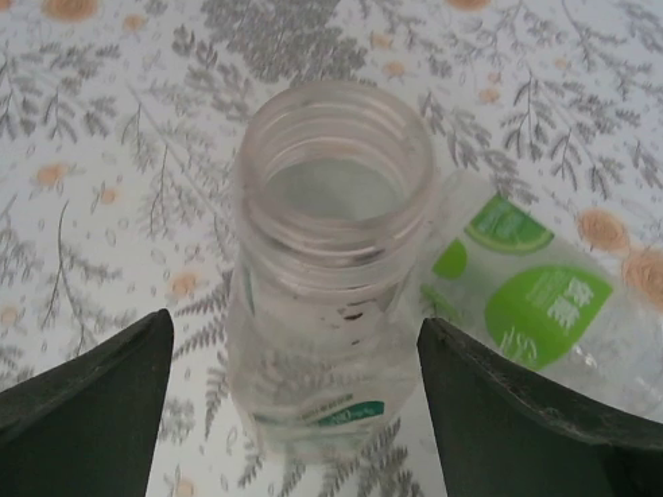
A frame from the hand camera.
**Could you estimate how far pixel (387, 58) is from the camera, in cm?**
39.1 cm.

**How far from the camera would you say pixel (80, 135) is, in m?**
0.339 m.

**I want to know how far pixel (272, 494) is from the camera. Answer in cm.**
25.1 cm.

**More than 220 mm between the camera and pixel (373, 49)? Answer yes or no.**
Yes.

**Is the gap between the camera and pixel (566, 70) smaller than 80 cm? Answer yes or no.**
Yes.

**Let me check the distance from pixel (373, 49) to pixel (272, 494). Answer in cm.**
30.7 cm.

